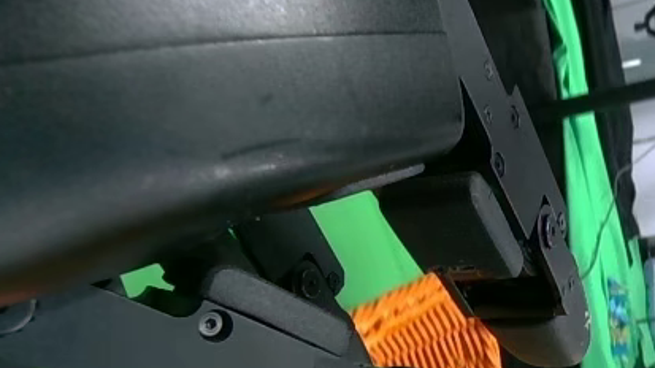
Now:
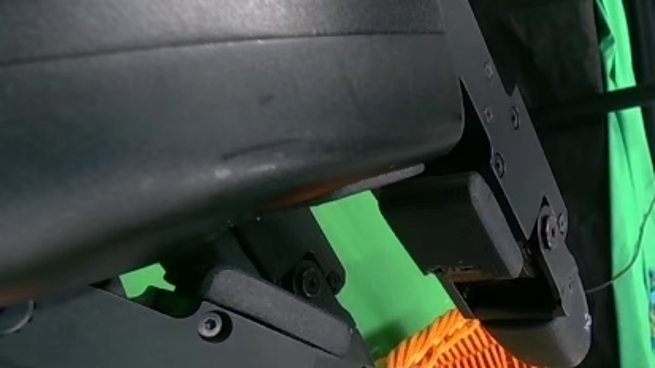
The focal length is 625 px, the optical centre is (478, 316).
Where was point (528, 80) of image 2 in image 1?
hidden
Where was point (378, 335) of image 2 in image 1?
hidden
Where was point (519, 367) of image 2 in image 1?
[475, 356]
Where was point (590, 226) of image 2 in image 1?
hidden
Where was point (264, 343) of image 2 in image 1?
on the gripper
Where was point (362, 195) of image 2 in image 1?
hidden
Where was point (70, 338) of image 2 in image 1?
on the gripper
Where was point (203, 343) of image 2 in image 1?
on the gripper
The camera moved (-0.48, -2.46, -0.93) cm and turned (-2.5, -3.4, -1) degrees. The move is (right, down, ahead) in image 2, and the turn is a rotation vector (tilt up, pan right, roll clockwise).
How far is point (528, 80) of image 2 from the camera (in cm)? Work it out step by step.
Match in image 1: hidden, so can't triangulate
Depth: about 77.2 cm
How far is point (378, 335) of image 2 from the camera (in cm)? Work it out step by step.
Match in image 1: hidden, so can't triangulate
Depth: about 39.2 cm
